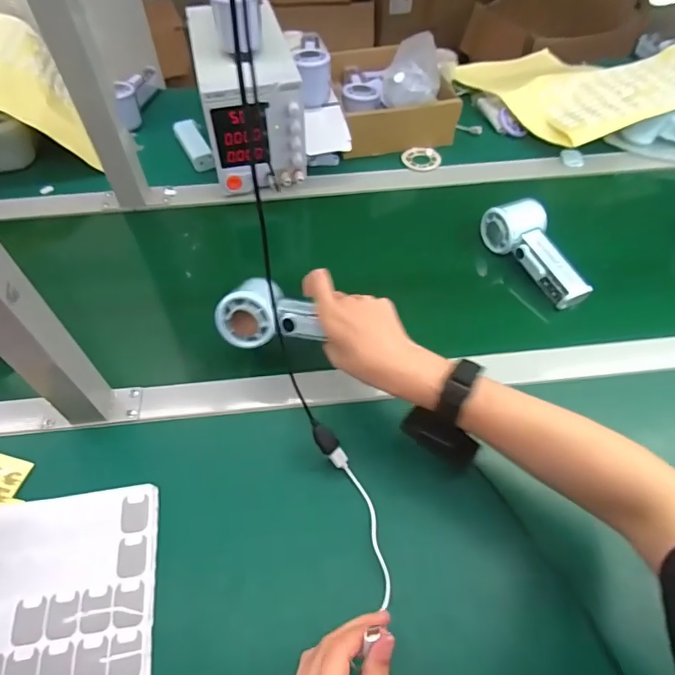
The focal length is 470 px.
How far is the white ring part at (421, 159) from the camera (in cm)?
72.7
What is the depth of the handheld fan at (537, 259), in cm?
56.9
